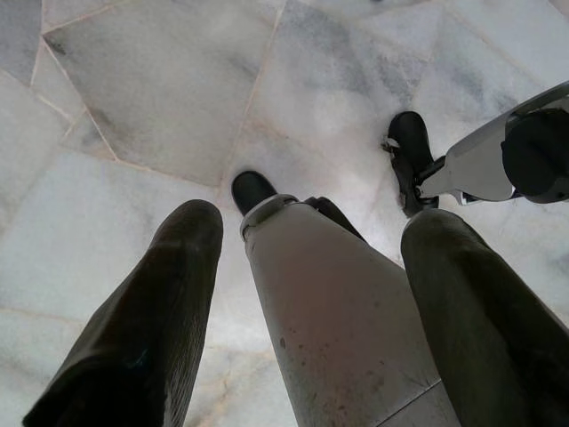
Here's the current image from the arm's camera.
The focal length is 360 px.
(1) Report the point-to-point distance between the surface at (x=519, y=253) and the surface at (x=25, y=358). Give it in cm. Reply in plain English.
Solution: Somewhere around 96.0 centimetres.
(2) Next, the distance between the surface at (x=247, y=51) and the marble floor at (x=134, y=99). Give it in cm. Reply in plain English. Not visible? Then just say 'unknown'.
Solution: The distance is about 19.9 centimetres.
